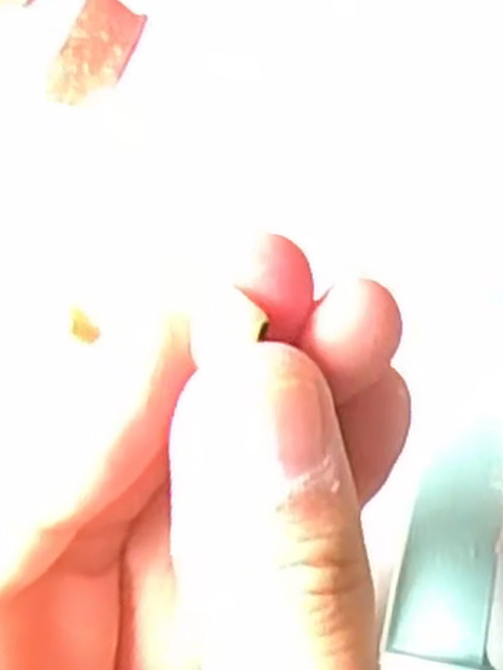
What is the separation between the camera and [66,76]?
22.9 cm

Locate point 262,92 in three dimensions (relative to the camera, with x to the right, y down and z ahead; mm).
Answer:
(2, -55, 233)

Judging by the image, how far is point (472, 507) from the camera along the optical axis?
0.592 ft

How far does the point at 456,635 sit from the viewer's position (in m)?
0.17

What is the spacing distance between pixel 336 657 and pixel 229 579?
0.054ft

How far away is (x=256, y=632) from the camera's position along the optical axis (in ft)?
0.41

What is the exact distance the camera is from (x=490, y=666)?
0.17 meters

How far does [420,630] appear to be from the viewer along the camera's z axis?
0.17 m

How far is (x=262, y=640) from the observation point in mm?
126

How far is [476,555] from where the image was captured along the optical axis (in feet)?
0.58

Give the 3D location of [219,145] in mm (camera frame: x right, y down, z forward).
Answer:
(-7, -44, 237)

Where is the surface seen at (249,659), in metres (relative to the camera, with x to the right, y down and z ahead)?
(0.000, 0.038, 0.126)

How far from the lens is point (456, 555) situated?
0.585ft

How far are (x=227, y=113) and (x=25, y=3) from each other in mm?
52
